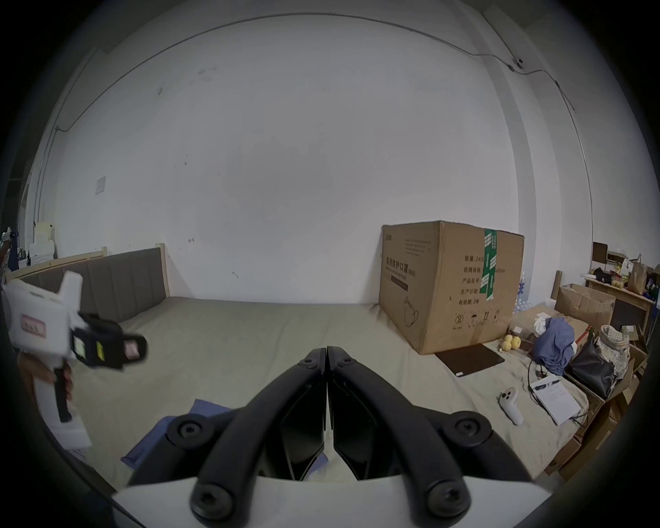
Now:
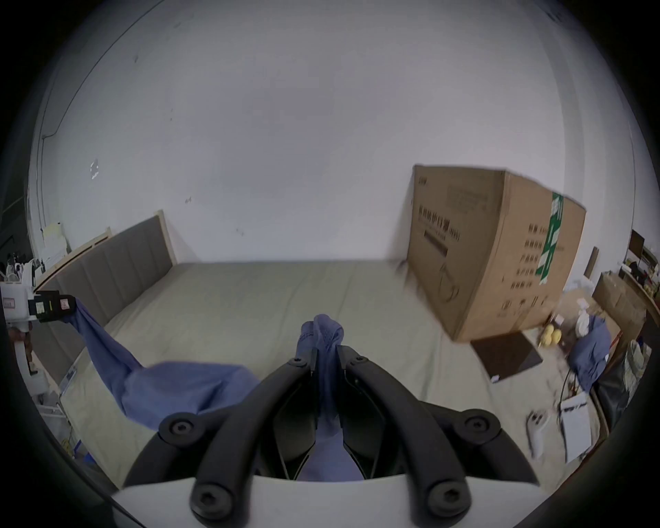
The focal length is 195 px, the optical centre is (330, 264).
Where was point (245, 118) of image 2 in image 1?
[251, 178]
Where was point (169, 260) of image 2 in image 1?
[164, 291]
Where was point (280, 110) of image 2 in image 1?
[279, 175]
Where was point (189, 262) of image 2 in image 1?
[182, 296]
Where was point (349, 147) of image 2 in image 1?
[332, 210]
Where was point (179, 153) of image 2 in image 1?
[188, 196]
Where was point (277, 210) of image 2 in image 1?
[270, 259]
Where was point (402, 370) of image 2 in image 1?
[378, 374]
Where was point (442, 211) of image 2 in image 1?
[402, 258]
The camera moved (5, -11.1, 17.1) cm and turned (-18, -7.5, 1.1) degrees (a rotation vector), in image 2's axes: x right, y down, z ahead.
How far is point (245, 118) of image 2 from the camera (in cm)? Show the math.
In image 1: (251, 178)
Lens distortion: too large to triangulate
Depth by eye ≈ 73.2 cm
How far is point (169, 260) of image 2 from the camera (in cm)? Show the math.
In image 1: (164, 291)
Lens distortion: too large to triangulate
Depth by eye ≈ 103.3 cm
